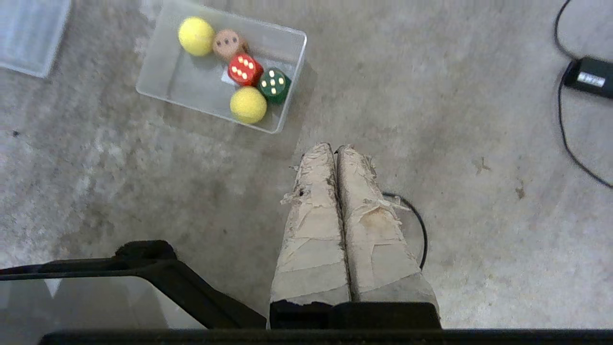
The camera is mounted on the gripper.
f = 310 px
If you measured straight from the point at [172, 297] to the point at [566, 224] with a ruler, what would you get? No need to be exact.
They're about 66 cm apart.
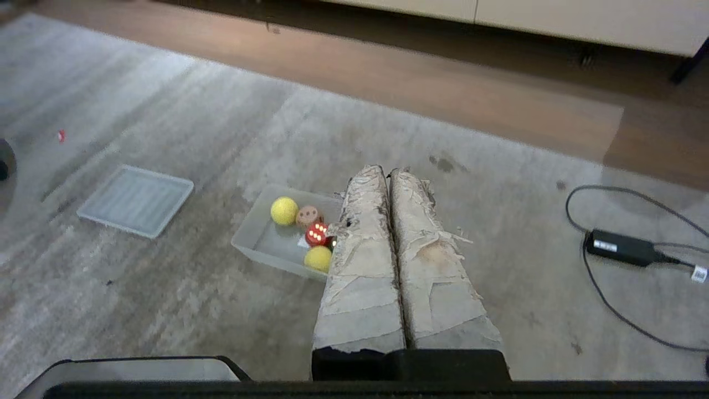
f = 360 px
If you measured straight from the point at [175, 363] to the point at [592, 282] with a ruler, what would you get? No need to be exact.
They're about 76 cm apart.
